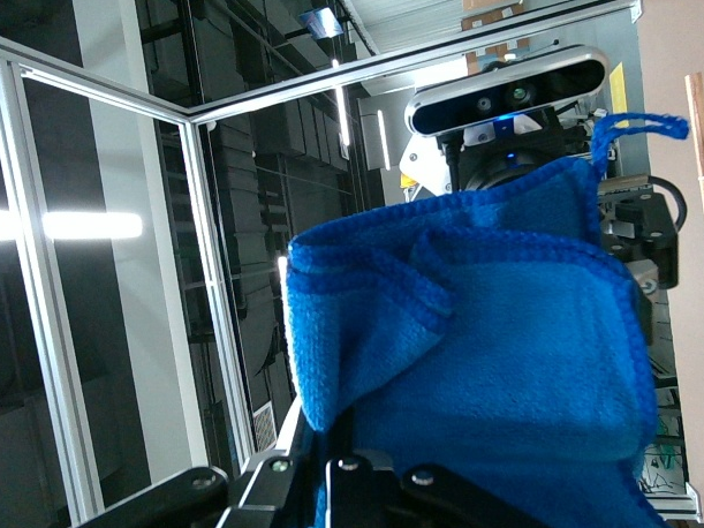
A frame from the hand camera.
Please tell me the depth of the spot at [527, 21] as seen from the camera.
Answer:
0.968 m.
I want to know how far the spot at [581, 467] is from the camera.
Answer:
0.143 m.
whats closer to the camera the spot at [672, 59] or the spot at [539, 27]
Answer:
The spot at [672, 59].
